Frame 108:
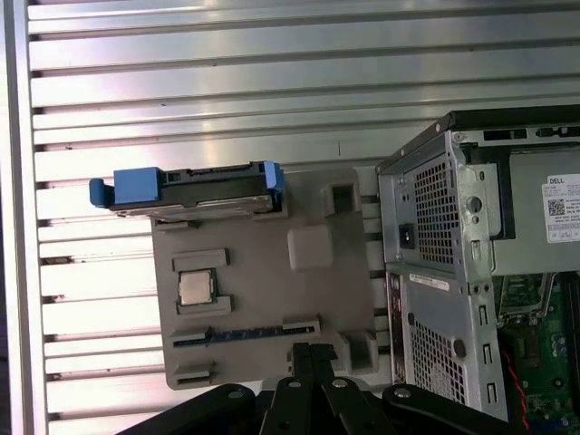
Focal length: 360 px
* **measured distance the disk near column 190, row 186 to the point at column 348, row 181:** 16.5cm
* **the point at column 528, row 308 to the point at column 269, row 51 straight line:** 37.8cm
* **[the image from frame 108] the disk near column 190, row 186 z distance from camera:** 22.3cm
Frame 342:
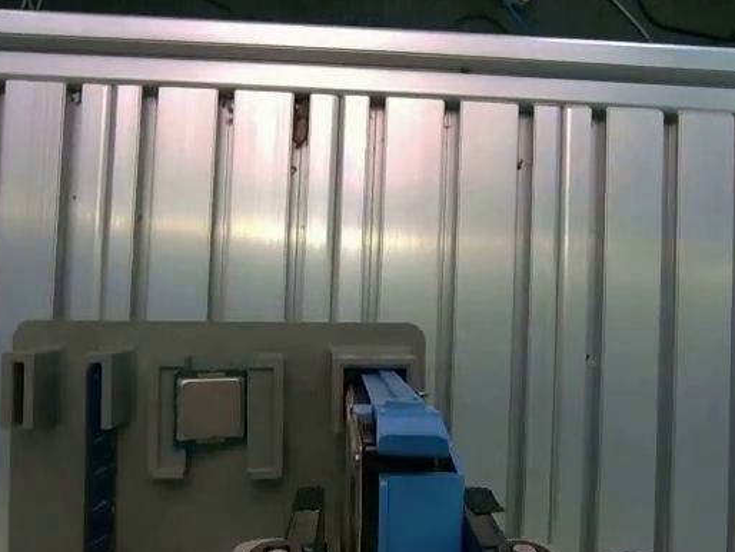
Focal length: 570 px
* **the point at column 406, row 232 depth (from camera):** 30.1cm
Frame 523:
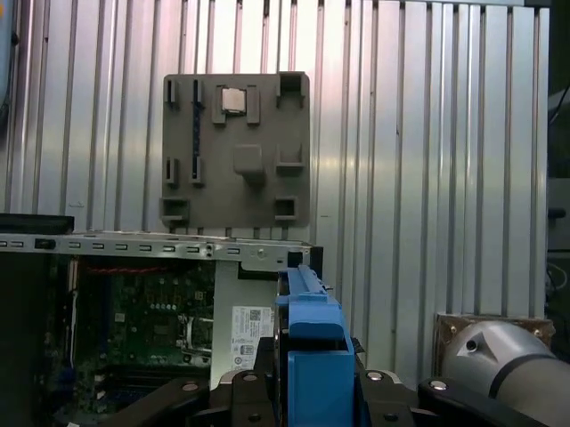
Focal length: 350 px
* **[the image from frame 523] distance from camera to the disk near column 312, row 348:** 12.3cm
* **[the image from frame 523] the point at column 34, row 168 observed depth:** 50.1cm
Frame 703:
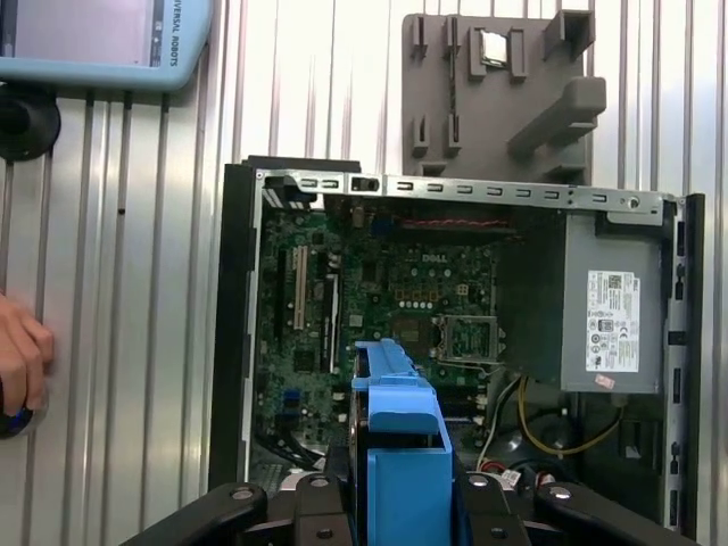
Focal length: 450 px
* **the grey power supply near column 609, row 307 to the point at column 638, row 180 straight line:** 25.6cm
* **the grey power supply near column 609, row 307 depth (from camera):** 34.7cm
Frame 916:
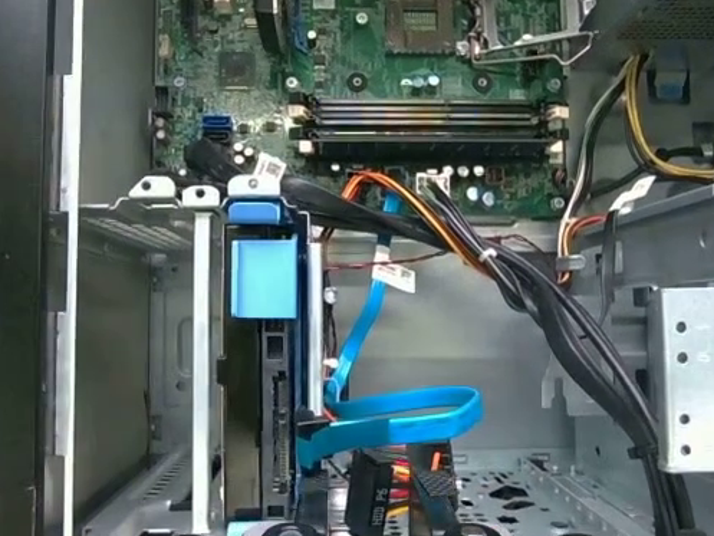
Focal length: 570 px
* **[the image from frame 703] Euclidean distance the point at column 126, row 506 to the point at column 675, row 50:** 80.5cm
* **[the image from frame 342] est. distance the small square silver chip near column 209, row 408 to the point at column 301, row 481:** 5.9cm
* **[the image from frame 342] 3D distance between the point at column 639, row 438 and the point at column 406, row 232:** 16.6cm
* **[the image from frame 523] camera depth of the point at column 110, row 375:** 46.8cm
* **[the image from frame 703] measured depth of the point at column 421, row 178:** 32.5cm
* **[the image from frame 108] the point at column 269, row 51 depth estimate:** 38.7cm
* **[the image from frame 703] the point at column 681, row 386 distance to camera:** 33.8cm
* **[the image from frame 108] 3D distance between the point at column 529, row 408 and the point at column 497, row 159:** 29.4cm
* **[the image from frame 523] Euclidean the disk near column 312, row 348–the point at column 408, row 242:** 41.6cm
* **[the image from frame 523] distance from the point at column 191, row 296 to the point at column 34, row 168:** 29.4cm
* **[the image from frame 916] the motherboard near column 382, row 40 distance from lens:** 34.3cm
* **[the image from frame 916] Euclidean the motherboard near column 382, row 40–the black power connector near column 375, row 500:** 27.3cm
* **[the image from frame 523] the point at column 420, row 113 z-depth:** 51.1cm
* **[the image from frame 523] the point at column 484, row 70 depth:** 51.6cm
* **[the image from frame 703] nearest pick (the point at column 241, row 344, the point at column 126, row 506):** the point at column 241, row 344
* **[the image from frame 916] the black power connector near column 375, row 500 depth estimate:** 15.9cm
